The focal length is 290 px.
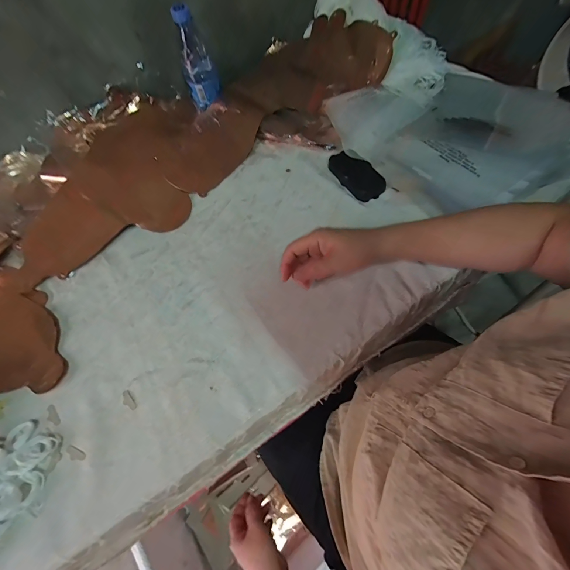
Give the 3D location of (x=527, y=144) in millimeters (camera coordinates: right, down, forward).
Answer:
(357, -206, 429)

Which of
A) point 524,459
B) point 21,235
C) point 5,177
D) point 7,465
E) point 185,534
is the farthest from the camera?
point 185,534

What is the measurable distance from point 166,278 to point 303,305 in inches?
8.12

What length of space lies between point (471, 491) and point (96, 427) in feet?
1.189

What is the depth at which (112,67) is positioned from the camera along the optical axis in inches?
20.35

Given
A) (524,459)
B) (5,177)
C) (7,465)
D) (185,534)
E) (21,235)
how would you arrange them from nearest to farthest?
(524,459)
(7,465)
(21,235)
(5,177)
(185,534)

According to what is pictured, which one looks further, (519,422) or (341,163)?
(341,163)

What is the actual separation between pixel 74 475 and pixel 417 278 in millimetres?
445

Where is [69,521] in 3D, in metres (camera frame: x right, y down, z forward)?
(-0.208, 0.228, 0.282)

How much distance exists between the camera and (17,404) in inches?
13.74

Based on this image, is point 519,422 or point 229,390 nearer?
point 519,422

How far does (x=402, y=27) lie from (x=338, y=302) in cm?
54.1

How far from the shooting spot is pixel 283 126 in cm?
53.6

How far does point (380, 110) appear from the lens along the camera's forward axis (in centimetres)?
48.4

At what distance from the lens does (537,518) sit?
0.534ft

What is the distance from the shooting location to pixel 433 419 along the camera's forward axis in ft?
0.846

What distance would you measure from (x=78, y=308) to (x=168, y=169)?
10.56 inches

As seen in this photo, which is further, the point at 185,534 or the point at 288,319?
the point at 185,534

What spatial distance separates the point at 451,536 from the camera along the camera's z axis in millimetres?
189

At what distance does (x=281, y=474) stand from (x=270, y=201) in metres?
0.474

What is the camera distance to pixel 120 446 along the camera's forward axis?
0.313 metres

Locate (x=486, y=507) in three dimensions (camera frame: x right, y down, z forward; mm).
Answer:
(131, 145, 190)

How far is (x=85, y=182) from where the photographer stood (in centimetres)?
48.0
